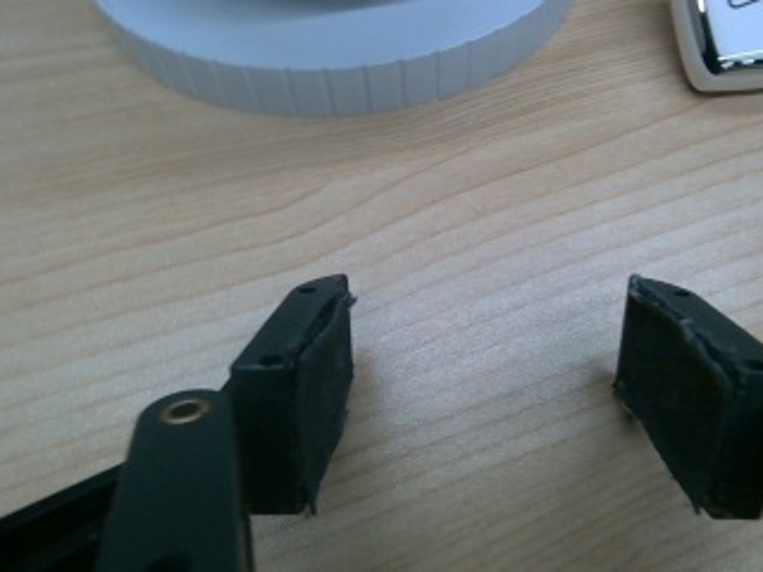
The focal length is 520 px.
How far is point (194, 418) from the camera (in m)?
0.06
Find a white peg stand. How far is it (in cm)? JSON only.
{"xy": [265, 56], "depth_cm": 13.9}
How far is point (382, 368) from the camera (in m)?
0.11
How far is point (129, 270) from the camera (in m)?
0.12
